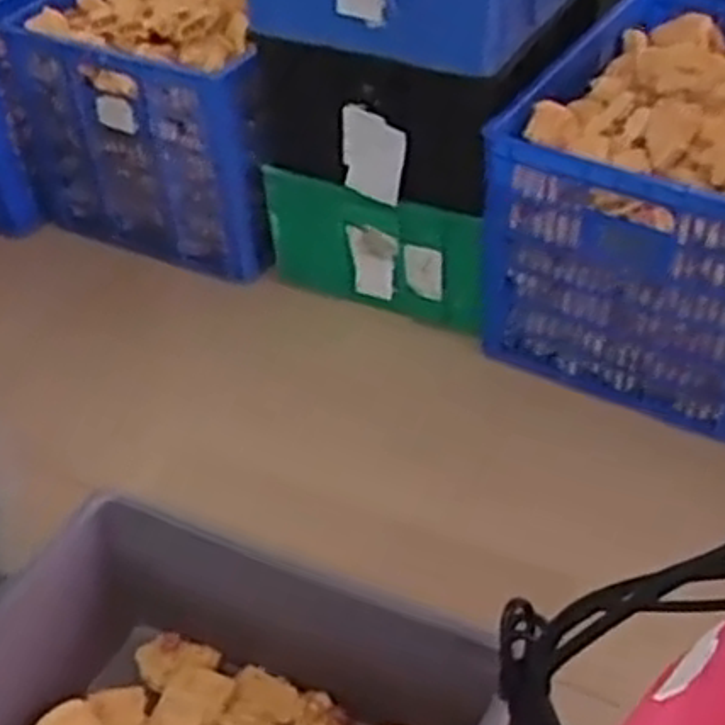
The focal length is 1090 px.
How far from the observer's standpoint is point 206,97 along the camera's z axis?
1.81 meters

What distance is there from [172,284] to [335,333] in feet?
1.06

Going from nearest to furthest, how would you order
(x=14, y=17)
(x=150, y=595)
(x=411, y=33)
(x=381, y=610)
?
(x=381, y=610) → (x=150, y=595) → (x=411, y=33) → (x=14, y=17)

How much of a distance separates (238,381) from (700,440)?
79.8 centimetres

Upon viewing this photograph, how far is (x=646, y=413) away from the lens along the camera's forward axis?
5.532 feet

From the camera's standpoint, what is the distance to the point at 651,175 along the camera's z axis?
1499 mm

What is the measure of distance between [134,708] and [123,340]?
87.0 cm

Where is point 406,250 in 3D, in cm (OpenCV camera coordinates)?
(7.3, -18.4, 181.1)

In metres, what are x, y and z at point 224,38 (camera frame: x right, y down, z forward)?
(-0.235, -0.556, 1.915)

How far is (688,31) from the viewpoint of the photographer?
75.47 inches

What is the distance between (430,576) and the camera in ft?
4.59

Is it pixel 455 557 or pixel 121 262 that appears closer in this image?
pixel 455 557

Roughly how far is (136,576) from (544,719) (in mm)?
850

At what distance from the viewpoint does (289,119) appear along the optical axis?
180.2 cm

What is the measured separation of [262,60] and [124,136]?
301mm

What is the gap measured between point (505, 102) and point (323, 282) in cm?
49.4

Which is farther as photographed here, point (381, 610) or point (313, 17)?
point (313, 17)

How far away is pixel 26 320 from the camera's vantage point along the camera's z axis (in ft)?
6.46

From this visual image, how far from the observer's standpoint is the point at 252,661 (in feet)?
4.25

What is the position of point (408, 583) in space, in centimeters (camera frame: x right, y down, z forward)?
(6.0, 28.7, 140.9)

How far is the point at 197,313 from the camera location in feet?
6.50

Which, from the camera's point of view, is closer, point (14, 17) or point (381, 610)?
point (381, 610)

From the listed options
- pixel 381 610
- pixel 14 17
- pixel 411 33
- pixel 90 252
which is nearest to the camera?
pixel 381 610
